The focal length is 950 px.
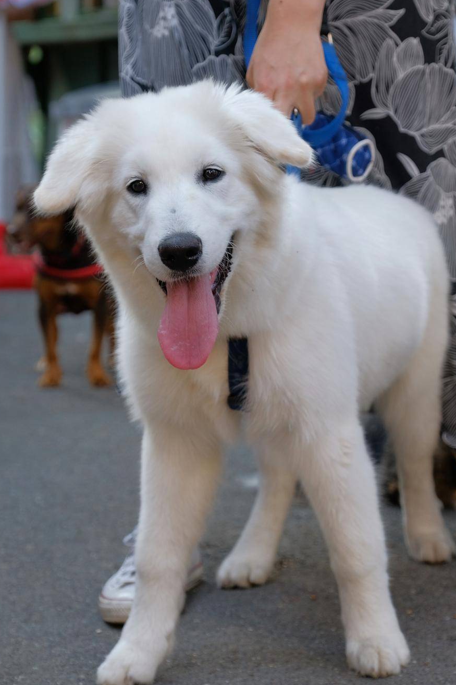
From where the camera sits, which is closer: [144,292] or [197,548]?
[144,292]

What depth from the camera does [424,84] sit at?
2.66 metres

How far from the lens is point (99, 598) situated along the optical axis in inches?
99.5

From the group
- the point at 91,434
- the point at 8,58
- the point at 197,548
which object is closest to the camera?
the point at 197,548

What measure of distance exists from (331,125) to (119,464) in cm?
204

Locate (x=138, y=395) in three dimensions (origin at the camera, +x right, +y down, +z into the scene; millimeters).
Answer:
(-206, 122, 2207)

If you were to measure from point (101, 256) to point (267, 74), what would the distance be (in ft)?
1.83

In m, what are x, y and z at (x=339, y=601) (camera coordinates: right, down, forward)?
(0.30, 0.70, 2.58)

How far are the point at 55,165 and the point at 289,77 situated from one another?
0.56 meters

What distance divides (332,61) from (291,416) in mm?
911

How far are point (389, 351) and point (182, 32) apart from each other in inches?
38.7

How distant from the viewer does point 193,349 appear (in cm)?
195

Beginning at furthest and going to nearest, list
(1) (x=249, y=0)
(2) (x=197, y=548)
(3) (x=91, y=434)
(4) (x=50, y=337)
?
(4) (x=50, y=337) → (3) (x=91, y=434) → (2) (x=197, y=548) → (1) (x=249, y=0)

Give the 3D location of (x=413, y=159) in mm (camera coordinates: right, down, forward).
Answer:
(528, -523, 2713)

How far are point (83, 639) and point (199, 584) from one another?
0.45 metres

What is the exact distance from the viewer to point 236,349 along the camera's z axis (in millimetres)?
2096

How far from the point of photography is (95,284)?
5.93 m

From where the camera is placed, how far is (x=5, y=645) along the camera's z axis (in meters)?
2.35

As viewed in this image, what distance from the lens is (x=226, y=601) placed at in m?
2.62

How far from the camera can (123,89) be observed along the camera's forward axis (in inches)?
102

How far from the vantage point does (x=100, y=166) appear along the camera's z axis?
2.03 metres

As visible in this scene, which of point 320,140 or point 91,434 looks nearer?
point 320,140

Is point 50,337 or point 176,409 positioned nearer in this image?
point 176,409
